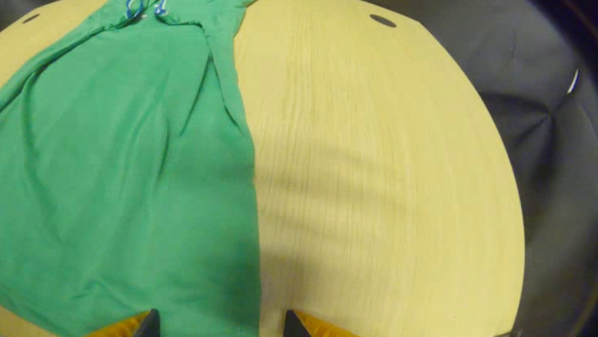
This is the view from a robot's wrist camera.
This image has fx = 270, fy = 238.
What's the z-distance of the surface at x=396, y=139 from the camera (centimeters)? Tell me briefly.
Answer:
Maybe 23.0cm.
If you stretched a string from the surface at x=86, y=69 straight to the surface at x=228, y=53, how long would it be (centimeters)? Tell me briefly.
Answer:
Straight line: 15.5cm.
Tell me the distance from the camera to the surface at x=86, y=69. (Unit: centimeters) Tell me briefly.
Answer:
I'd estimate 19.2cm.
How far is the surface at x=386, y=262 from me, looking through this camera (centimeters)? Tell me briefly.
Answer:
Close to 16.6cm.
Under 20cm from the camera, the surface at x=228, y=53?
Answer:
No.
